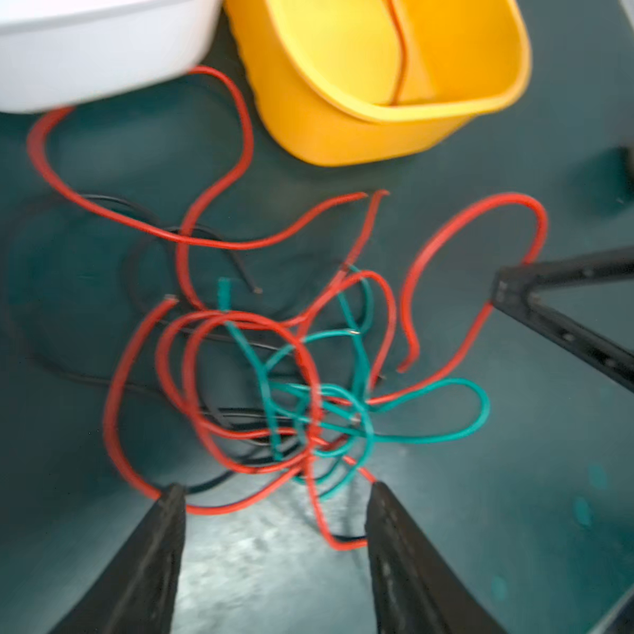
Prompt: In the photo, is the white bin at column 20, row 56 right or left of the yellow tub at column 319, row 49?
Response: left

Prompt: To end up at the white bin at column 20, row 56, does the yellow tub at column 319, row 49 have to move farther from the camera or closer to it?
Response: closer

